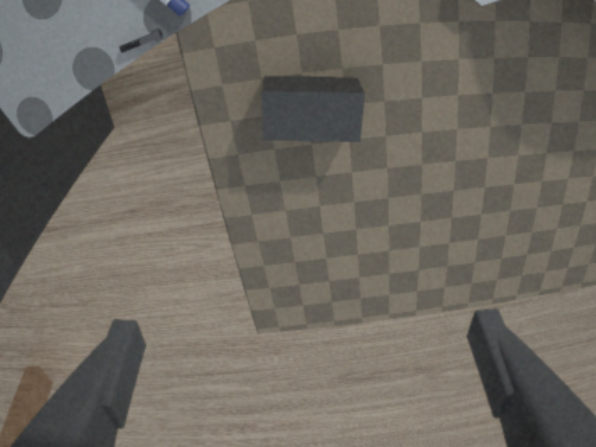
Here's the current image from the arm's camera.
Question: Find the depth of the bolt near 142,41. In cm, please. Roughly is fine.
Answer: 24 centimeters

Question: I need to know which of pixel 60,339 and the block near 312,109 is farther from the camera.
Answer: Pixel 60,339

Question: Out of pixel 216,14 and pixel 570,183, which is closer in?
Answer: Pixel 216,14

